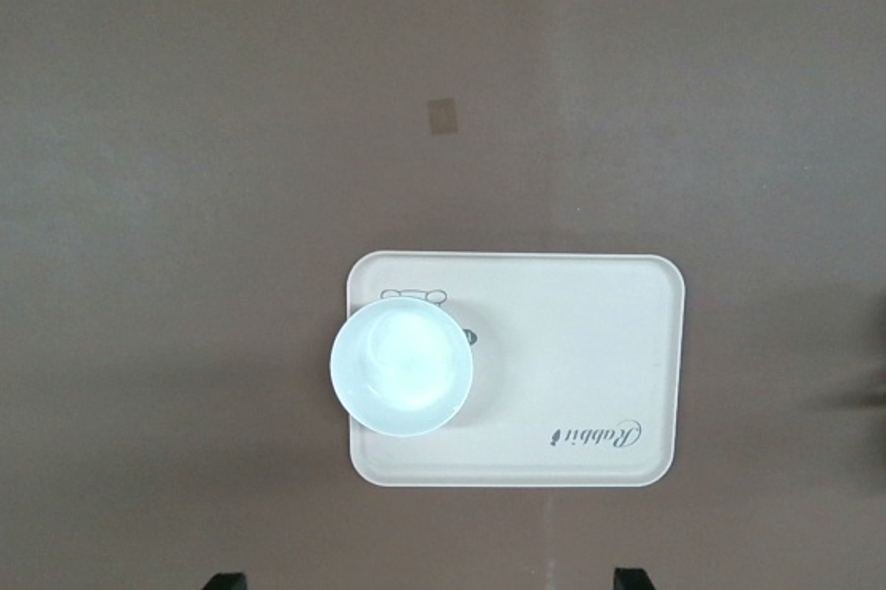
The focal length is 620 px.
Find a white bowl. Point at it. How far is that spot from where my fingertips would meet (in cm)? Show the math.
Where the fingertips would meet: at (433, 582), depth ≈ 16.4 cm
White bowl: at (401, 369), depth ≈ 55.2 cm
Forward = object depth - fingertip depth = 55.2 - 16.4 = 38.8 cm
Right of the fingertips ≈ -5.3 cm
Down from the fingertips ≈ -4.4 cm
Distance = √(forward² + right² + down²) = √(38.8² + (-5.3)² + (-4.4)²) = 39.4 cm
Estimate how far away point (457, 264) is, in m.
0.557
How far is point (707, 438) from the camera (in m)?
0.592
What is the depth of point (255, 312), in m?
0.559
